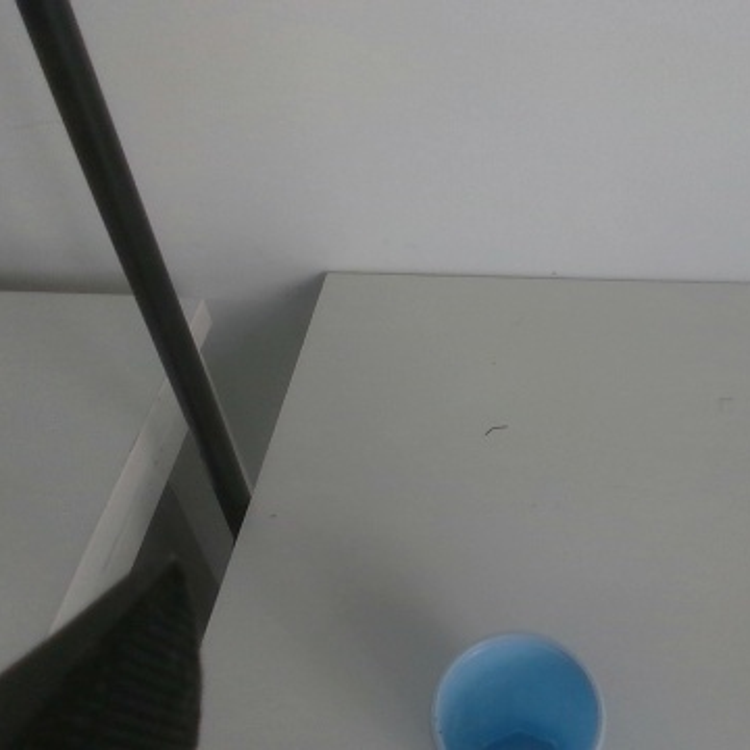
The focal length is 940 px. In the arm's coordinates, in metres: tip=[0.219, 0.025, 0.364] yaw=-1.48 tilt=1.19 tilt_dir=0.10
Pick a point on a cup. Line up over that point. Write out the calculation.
Cup: at (515, 696)
Going straight down, the gripper lands: below the image
Error right in the image: about 0.003 m
Error up in the image: about 0.140 m
Image right, in the arm's axes = (cos(yaw), sin(yaw)) = (cos(-1.48), sin(-1.48)) = (0.091, -0.996)
Image up, in the arm's axes = (-sin(yaw), cos(yaw)) = (0.996, 0.091)
Move = error right * image right + error up * image up = 0.003 * (0.091, -0.996) + 0.140 * (0.996, 0.091) = (0.140, 0.010) m
Target = tip + move = (0.219, 0.025) + (0.140, 0.010) = (0.359, 0.035) m
Distance to move = sqrt(0.140^2 + 0.010^2) = 0.140 m
Lined up already (within 0.02 m)? 0.140 >= 0.02, so no
